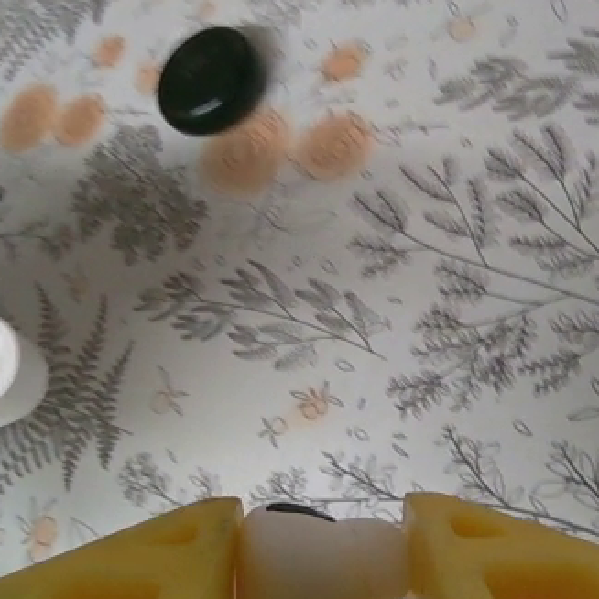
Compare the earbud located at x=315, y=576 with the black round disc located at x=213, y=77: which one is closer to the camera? The nearer one is the earbud.
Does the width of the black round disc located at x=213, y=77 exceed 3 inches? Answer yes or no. no
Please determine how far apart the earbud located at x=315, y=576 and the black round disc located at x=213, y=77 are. Somewhere around 0.238 meters.
